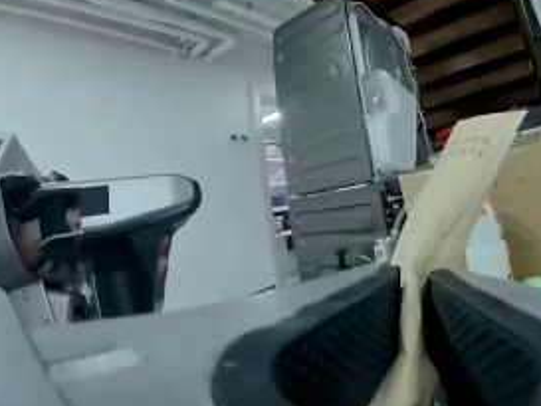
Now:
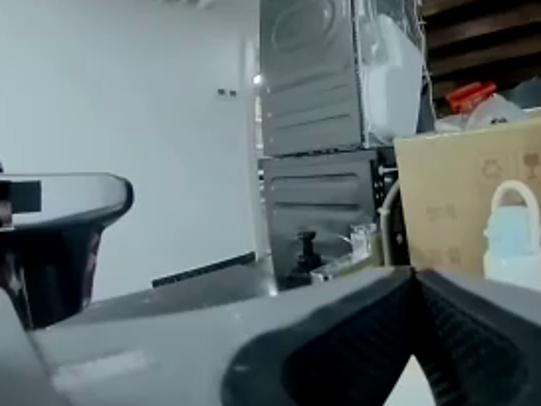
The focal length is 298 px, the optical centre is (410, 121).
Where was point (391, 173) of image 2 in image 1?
[398, 200]
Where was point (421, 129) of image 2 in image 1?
[419, 162]
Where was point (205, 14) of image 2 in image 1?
[213, 67]
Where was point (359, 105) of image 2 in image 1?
[367, 148]
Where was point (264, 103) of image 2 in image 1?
[285, 151]
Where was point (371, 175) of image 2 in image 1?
[382, 203]
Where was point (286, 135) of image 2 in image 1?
[308, 176]
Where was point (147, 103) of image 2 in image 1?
[167, 153]
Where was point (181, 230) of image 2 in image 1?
[205, 269]
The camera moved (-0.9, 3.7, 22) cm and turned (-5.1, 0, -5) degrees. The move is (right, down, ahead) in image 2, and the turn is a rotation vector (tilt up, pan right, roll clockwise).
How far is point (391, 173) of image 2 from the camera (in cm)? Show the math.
Match in image 1: (398, 200)
Lens distortion: small
With the camera's turn undone = (398, 200) rotated by (5.1, 0, 5) degrees = (393, 171)
Shift in x = 393 - 391 = 2 px, too small to triangulate
Estimated depth: about 92.7 cm
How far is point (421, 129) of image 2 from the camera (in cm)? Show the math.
Match in image 1: (419, 162)
Lens distortion: small
With the camera's turn undone = (419, 162) rotated by (5.1, 0, 5) degrees = (416, 136)
Shift in y = 136 - 129 = 7 px, too small to triangulate
Estimated depth: about 111.3 cm
